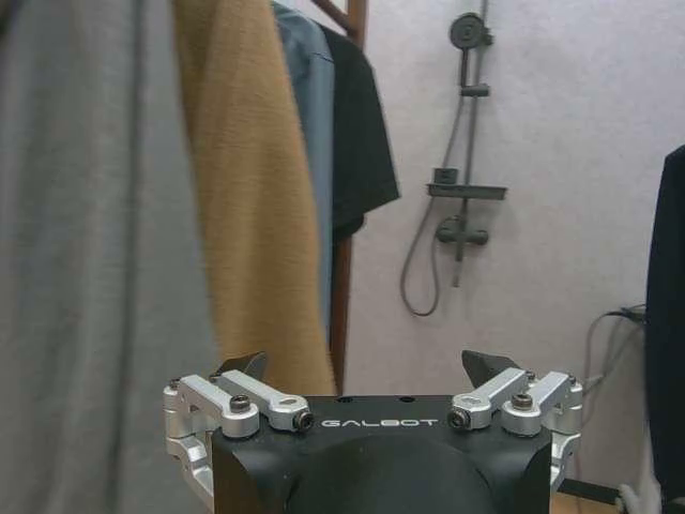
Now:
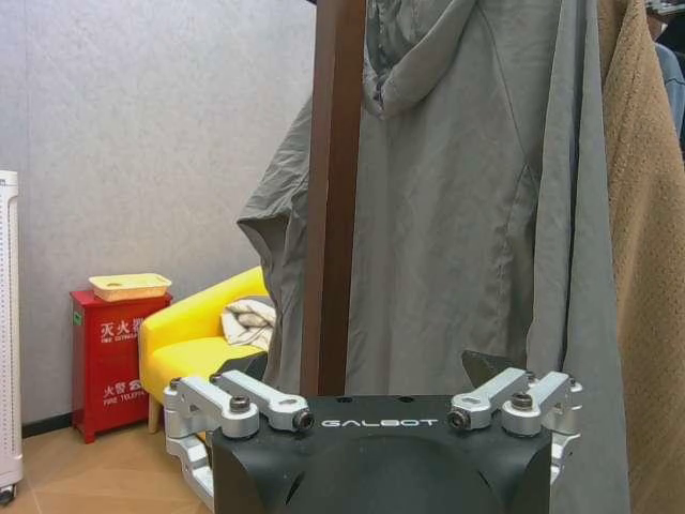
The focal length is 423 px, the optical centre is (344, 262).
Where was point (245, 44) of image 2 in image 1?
out of view
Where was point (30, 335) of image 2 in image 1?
out of view
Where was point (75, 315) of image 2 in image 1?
out of view
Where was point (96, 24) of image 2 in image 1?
out of view
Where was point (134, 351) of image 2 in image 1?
out of view
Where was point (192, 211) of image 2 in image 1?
out of view
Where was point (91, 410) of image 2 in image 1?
out of view
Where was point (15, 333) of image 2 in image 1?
out of view
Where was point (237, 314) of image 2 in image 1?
out of view
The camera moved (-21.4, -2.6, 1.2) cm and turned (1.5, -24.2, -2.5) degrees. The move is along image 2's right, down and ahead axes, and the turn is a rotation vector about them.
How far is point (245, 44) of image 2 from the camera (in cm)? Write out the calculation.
Match in image 1: out of view, so can't triangulate
Depth by eye ≈ 218.9 cm
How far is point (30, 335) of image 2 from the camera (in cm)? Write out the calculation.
Match in image 1: out of view, so can't triangulate
Depth by eye ≈ 169.7 cm
